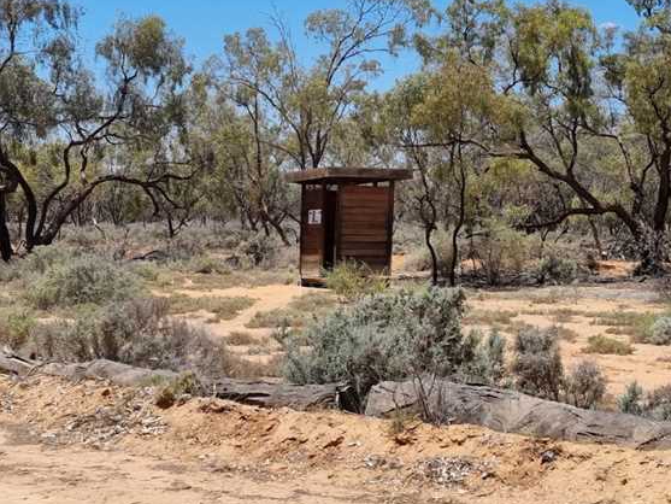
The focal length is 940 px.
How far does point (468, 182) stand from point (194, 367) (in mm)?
17415

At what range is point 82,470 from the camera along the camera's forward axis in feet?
22.1

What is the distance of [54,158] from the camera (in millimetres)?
36883

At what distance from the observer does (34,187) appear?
1520 inches

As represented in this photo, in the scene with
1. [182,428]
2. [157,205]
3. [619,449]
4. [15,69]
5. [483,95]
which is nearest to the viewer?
[619,449]

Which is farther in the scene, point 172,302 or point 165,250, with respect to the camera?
point 165,250

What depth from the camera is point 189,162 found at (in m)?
34.2

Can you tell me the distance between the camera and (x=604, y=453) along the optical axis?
19.7ft

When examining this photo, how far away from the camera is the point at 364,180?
24090 millimetres

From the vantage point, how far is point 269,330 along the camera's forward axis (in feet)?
48.8

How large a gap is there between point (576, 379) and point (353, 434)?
2.83 m

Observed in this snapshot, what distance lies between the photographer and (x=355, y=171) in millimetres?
23353

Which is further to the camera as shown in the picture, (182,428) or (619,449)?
(182,428)

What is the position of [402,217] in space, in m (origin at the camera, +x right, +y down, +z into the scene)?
(4.50, -2.29, 62.29)

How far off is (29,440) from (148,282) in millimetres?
16621

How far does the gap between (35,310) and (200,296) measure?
4.53 m

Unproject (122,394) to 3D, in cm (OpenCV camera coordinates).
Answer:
(-185, 124, 835)

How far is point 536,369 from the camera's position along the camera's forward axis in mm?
8885

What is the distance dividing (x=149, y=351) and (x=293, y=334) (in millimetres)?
3074

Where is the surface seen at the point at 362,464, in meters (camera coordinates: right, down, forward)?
(0.19, 1.48, 6.54)

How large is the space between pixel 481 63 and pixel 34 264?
14.0 meters

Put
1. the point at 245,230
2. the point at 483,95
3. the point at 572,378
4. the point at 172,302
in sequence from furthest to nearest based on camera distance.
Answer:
the point at 245,230
the point at 483,95
the point at 172,302
the point at 572,378

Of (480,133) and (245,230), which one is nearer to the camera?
(480,133)
